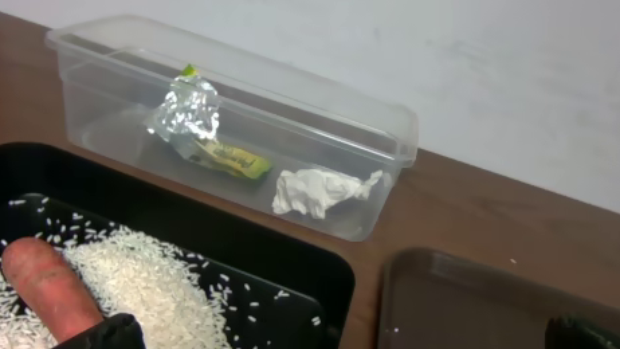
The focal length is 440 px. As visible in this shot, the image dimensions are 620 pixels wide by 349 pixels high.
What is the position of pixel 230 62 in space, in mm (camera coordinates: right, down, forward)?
(-85, -121, 483)

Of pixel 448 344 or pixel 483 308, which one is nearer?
pixel 448 344

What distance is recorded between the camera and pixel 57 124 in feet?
1.454

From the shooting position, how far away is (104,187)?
33.8 centimetres

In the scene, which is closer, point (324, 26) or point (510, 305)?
point (510, 305)

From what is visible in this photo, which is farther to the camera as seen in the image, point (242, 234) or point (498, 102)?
point (498, 102)

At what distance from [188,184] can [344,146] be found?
0.156 metres

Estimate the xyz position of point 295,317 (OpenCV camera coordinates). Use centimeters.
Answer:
(-0.9, 10.1, 30.6)

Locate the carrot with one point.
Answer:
(46, 286)

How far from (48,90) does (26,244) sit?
0.924 ft

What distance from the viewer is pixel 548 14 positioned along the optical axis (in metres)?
0.513

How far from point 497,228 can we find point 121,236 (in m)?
0.384

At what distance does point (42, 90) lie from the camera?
19.38 inches

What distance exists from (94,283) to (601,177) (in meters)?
0.631

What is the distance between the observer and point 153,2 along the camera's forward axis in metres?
0.610

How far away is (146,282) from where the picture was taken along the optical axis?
0.991 ft

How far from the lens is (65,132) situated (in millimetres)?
436

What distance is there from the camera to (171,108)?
37.4 cm
